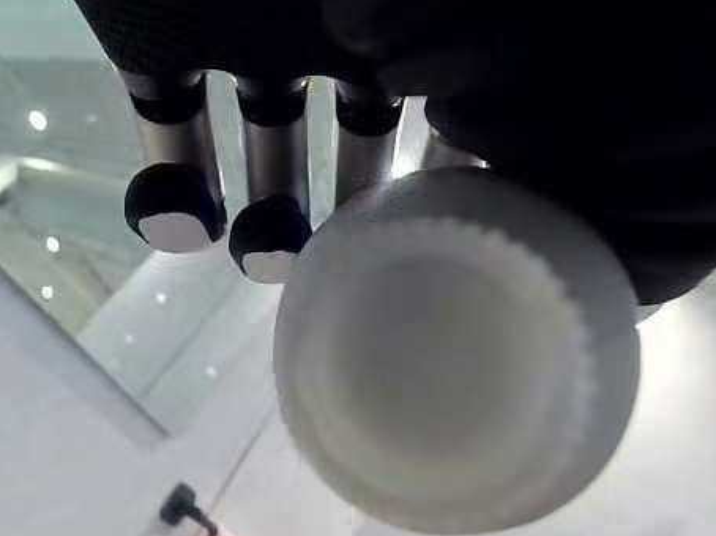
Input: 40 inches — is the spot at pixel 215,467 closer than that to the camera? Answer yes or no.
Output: yes
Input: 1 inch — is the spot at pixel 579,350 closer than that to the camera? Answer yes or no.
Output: no
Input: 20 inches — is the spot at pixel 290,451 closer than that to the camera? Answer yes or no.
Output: no
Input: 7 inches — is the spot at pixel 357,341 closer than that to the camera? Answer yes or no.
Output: yes
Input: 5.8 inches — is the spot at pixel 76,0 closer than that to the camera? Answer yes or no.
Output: yes
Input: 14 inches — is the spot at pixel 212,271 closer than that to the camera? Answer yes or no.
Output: no
